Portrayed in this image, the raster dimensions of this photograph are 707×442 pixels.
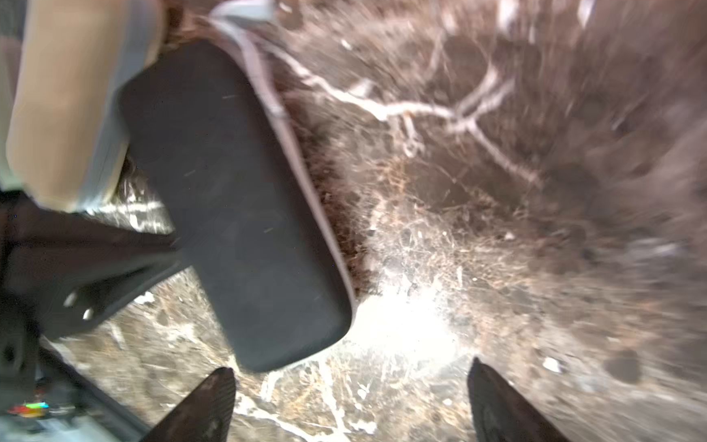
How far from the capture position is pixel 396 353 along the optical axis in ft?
0.577

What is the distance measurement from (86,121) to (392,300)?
0.241 m

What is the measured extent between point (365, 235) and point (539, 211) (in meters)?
0.093

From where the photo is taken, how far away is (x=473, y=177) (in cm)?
14.7

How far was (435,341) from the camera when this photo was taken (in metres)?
0.166

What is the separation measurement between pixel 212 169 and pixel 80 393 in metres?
0.387

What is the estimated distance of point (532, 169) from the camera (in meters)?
0.138

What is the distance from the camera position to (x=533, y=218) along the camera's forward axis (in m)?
0.141

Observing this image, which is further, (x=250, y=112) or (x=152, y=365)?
(x=152, y=365)

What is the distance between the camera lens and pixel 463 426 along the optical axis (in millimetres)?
167

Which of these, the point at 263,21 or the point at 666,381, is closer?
the point at 666,381

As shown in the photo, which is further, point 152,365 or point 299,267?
point 152,365

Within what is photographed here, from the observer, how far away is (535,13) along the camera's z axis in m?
0.130

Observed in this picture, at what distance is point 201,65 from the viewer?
140 millimetres

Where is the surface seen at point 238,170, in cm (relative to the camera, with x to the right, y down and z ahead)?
(-6.0, -2.4, 14.1)

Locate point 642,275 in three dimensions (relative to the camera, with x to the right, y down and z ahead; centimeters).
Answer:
(13.4, 2.4, 12.9)

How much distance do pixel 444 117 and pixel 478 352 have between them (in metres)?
0.125

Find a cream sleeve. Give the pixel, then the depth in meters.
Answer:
(67, 101), 0.183 meters
